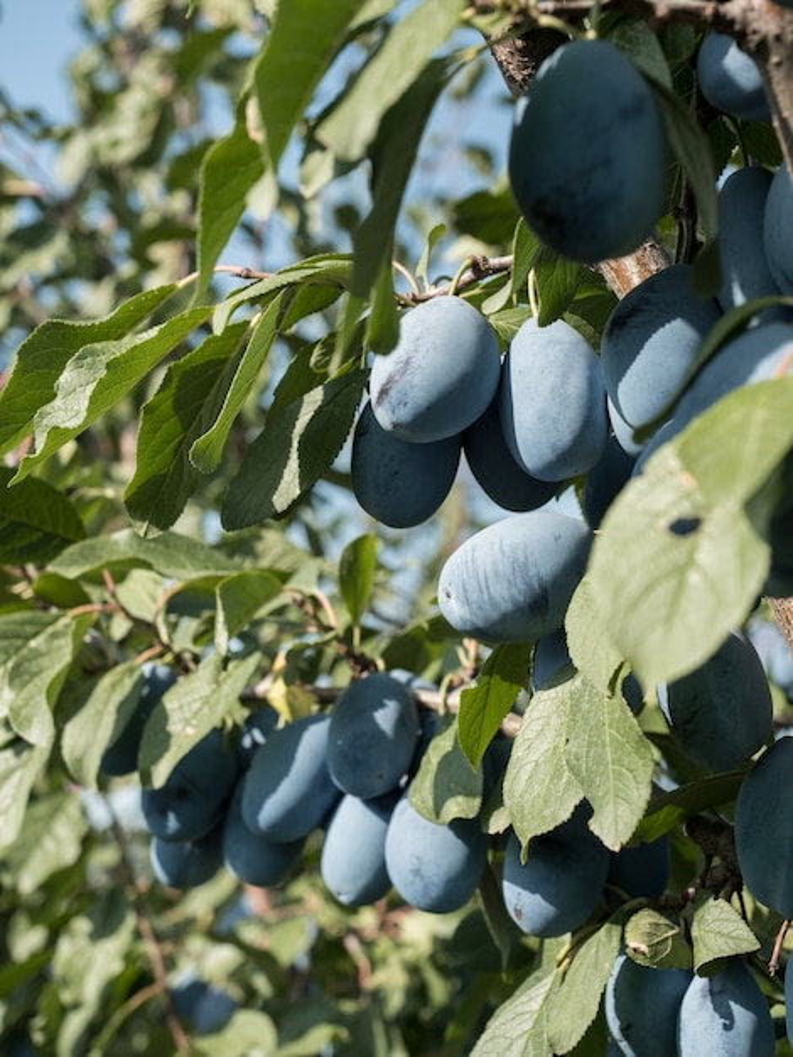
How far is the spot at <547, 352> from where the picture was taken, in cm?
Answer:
About 52 cm.
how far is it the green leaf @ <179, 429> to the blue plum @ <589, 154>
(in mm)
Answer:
Just about 192 mm.
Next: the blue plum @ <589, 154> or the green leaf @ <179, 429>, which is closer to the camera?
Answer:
The blue plum is nearer.
